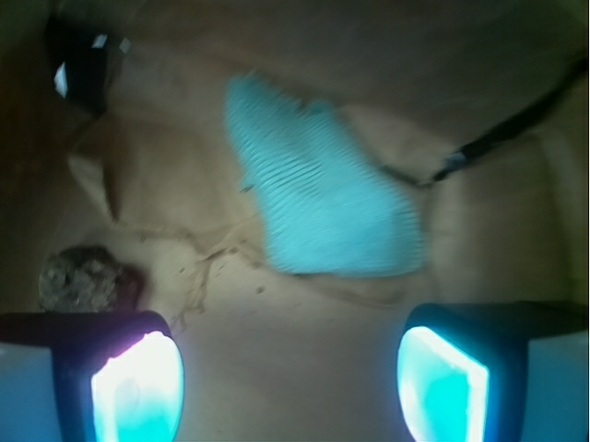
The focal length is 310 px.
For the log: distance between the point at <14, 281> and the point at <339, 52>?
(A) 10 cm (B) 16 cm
B
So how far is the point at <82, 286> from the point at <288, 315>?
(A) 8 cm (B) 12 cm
A
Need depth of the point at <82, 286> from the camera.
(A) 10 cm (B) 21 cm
A
